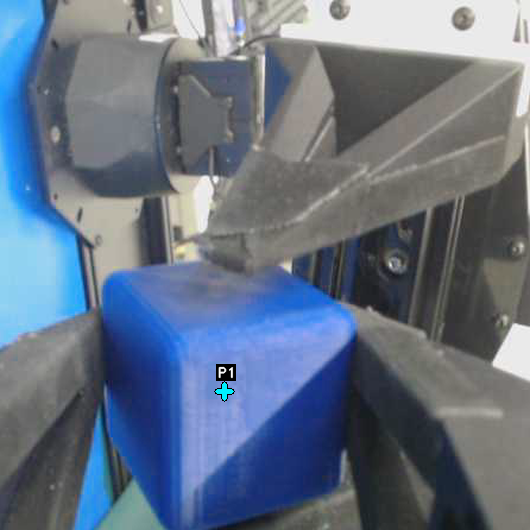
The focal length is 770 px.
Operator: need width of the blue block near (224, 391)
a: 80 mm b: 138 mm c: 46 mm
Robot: c
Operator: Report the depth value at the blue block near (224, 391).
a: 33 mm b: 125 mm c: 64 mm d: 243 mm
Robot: b
